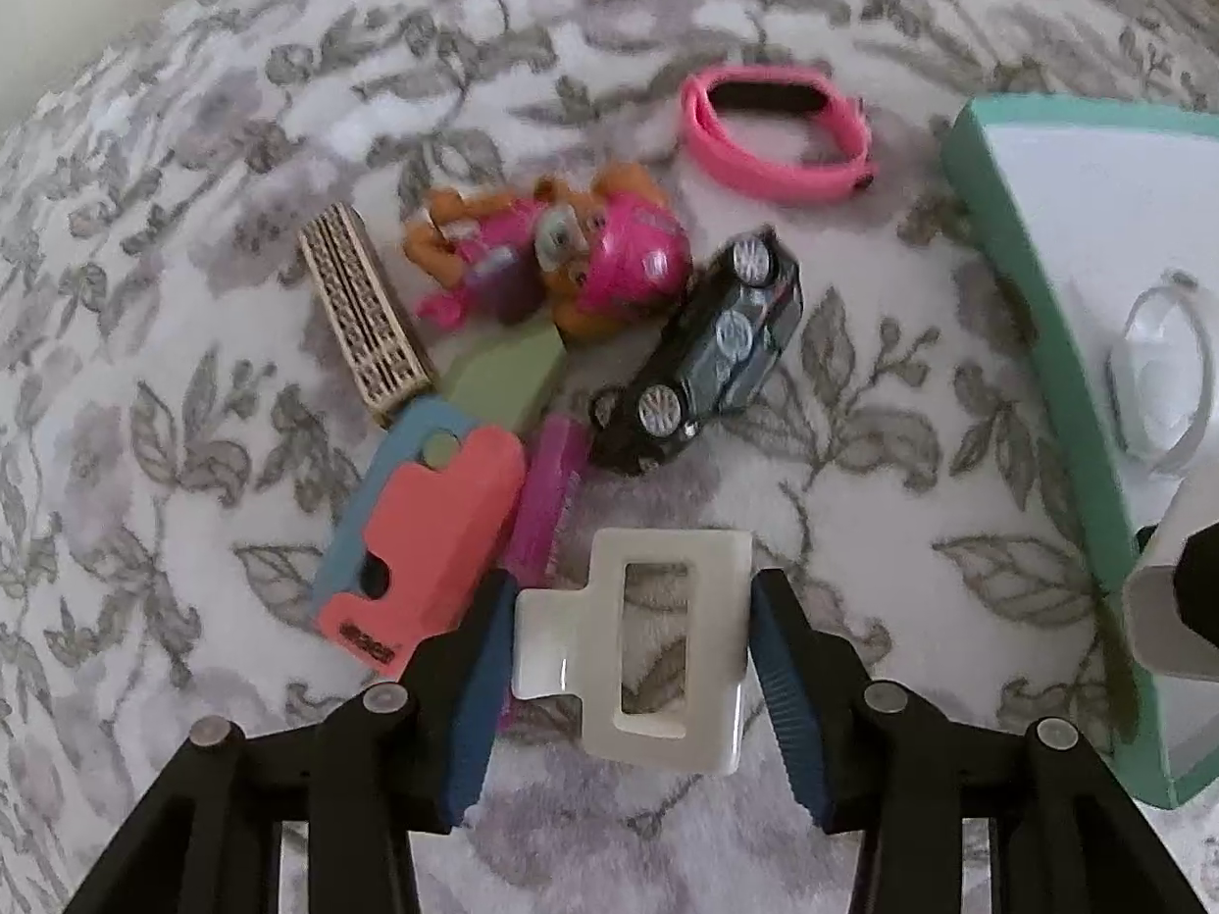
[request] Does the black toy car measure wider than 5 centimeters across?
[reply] no
